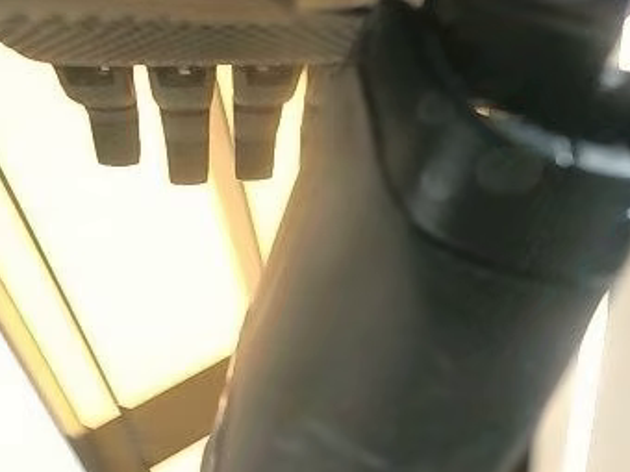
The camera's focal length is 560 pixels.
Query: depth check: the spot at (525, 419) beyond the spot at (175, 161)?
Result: nope
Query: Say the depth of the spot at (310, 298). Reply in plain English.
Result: 61 millimetres.
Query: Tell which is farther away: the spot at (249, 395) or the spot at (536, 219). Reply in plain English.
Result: My answer is the spot at (249, 395).
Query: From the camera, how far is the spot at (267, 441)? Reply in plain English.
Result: I'd say 71 millimetres.
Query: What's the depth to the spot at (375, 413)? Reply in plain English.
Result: That's 63 millimetres.
